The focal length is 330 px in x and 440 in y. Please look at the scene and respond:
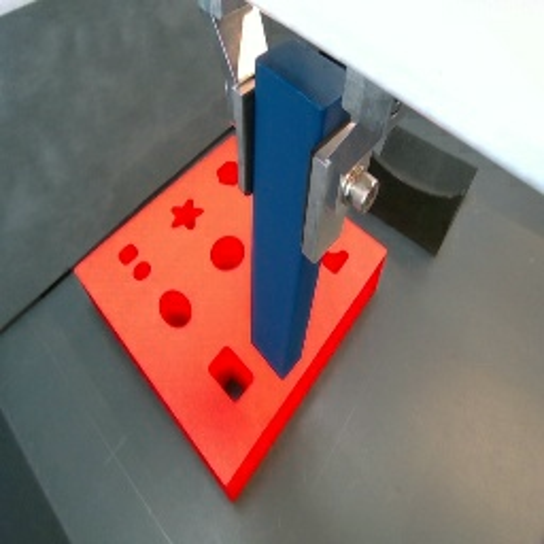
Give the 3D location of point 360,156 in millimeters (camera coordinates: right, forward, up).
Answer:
(33, 117, 31)

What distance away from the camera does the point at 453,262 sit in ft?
1.304

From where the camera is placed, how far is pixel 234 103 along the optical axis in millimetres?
136

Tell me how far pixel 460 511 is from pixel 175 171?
43.4 cm

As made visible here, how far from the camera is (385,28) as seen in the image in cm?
6.9

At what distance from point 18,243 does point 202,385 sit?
261mm

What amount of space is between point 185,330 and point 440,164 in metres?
0.367

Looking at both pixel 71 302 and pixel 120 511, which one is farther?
pixel 71 302

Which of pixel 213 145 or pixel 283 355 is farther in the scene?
pixel 213 145

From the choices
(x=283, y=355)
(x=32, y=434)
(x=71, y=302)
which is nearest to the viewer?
(x=283, y=355)

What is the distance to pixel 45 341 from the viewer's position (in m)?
0.358

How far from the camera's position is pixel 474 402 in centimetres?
31.7

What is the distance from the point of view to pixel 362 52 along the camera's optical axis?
0.241 feet

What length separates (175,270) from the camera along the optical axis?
33.4 cm

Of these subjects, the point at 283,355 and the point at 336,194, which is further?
the point at 283,355

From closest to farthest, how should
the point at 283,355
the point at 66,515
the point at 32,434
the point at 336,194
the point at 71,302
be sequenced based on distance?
the point at 336,194 → the point at 283,355 → the point at 66,515 → the point at 32,434 → the point at 71,302

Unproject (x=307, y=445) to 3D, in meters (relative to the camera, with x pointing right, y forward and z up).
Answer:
(0.038, 0.302, -0.117)

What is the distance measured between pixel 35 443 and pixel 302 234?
31.0 cm

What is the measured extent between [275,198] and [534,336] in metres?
0.349

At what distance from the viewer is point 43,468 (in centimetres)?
29.7

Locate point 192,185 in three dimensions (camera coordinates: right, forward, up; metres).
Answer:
(-0.087, 0.394, 0.079)

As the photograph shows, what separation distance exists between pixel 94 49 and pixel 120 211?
15.4 cm

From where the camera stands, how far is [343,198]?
12.2 cm
